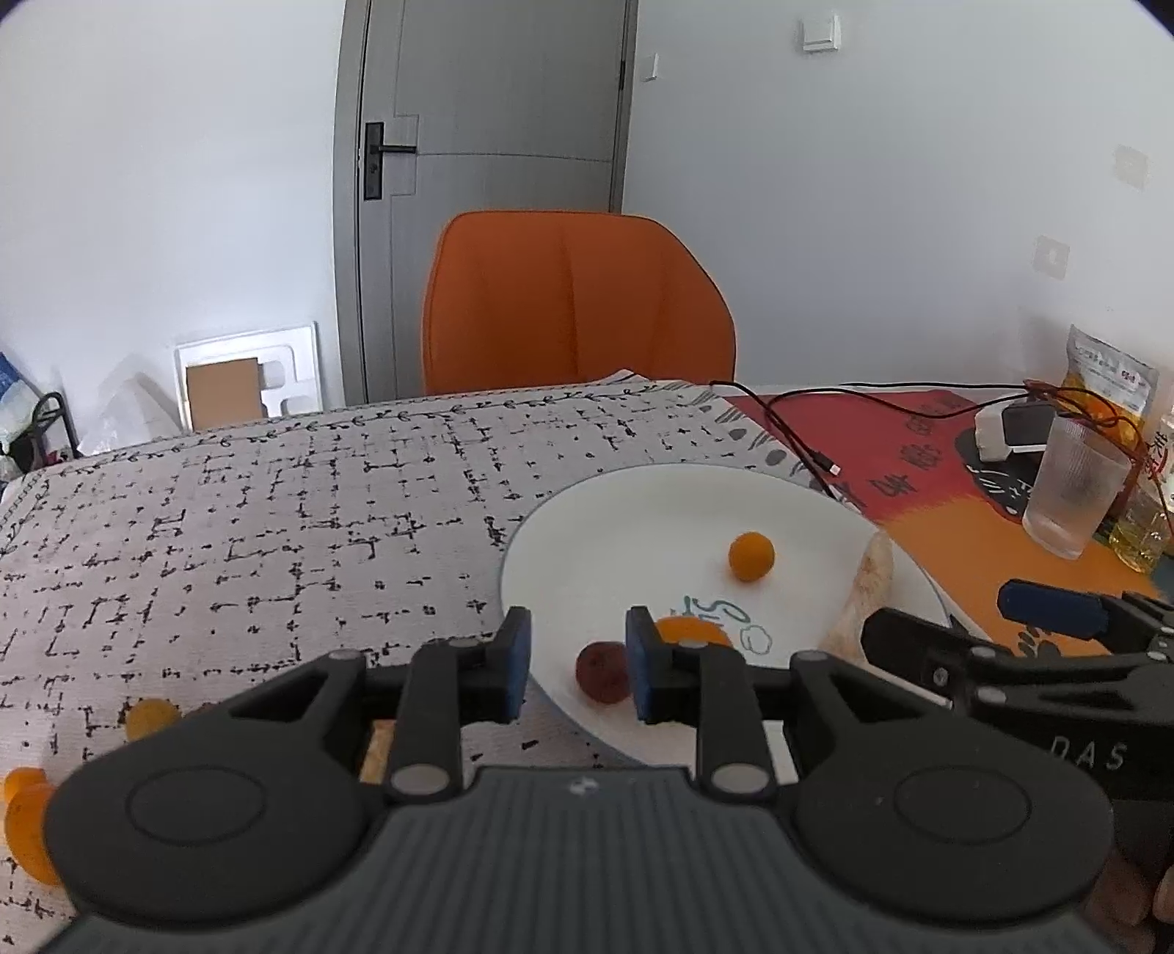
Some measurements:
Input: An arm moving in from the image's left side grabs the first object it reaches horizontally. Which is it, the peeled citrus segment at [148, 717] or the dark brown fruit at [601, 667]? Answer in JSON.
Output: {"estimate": "the peeled citrus segment"}
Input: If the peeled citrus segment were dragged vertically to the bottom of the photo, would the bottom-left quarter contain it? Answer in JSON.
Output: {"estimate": "yes"}
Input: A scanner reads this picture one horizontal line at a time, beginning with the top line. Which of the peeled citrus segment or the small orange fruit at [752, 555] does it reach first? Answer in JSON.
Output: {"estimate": "the small orange fruit"}
